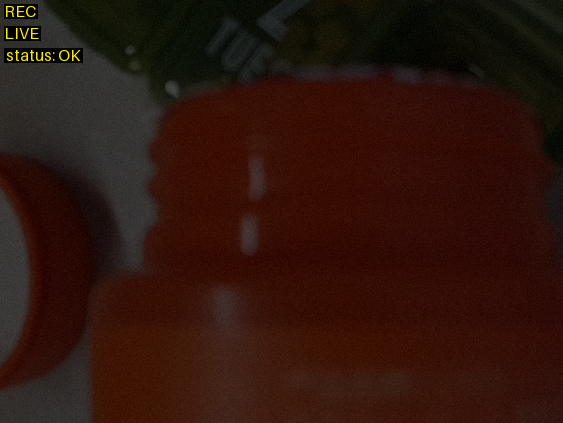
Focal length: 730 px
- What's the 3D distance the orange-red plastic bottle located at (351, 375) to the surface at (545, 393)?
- Best guess: 0.6 inches.
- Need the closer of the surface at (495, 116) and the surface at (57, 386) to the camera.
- Should be the surface at (495, 116).
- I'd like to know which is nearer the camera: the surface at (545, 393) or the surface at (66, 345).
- The closer one is the surface at (545, 393).
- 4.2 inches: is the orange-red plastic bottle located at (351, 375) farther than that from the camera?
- no
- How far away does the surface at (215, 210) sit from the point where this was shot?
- 2.4 inches, roughly.
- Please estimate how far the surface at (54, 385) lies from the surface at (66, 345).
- My estimate is 0.5 inches.
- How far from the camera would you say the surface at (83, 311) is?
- The camera is 5.7 inches from the surface at (83, 311).
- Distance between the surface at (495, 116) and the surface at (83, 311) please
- roughly 4.2 inches
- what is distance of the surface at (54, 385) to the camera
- 5.9 inches, roughly.
